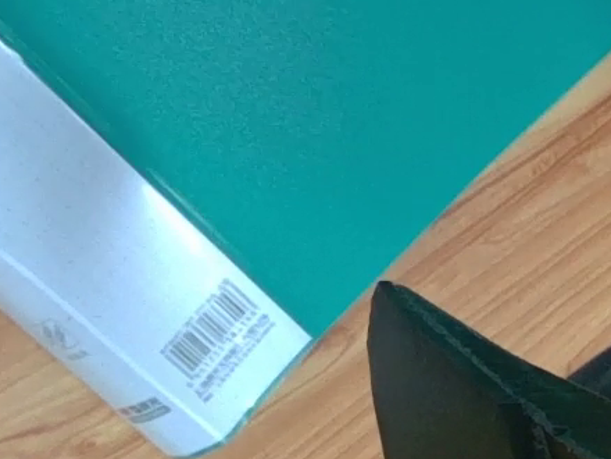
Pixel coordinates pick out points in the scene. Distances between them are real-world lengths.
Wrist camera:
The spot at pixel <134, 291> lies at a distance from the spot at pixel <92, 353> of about 1.9 cm.
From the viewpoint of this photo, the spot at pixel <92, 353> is 22.2 cm away.
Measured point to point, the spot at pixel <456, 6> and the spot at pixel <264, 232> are 7.4 cm apart.
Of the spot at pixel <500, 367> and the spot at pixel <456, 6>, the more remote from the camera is the spot at pixel <456, 6>.
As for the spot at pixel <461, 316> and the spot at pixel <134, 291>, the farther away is the spot at pixel <461, 316>.
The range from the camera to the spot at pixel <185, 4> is 20.7 cm.
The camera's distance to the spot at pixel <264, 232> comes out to 23.0 cm.
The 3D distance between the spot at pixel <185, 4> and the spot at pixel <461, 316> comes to 12.1 cm.
